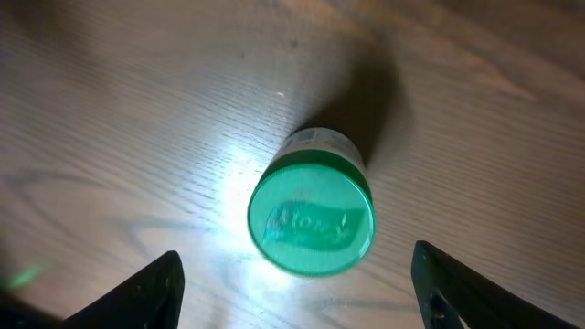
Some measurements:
Work out how far the spot at pixel (253, 166) is from the spot at pixel (274, 79). (Unit: cm) Return JSON.
=> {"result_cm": 7}
Work out how far the spot at pixel (429, 212) is from the spot at pixel (184, 210). (Unit: cm) Return JSON.
=> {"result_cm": 20}
Work out how far the spot at pixel (87, 234) is from the spot at pixel (354, 122). (Unit: cm) Return JSON.
=> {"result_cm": 27}
Camera distance of the spot at pixel (429, 212) in cm? Return JSON.
=> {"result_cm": 22}
Report the depth value at the spot at pixel (354, 122). (Unit: cm) Return JSON.
=> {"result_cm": 21}
